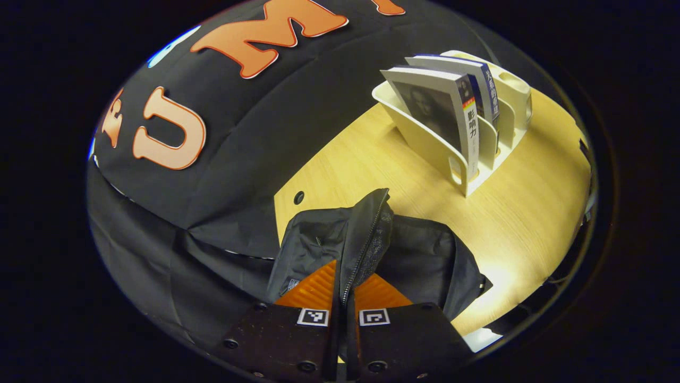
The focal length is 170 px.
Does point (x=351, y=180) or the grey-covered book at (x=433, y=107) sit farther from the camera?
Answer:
point (x=351, y=180)
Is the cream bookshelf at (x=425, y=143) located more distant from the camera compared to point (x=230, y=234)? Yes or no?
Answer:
No
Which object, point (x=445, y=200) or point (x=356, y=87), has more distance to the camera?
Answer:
point (x=356, y=87)
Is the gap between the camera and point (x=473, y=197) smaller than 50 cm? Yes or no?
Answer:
Yes
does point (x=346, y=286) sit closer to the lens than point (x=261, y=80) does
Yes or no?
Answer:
Yes
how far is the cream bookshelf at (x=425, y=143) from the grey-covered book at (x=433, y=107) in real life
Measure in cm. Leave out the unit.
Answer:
9.3
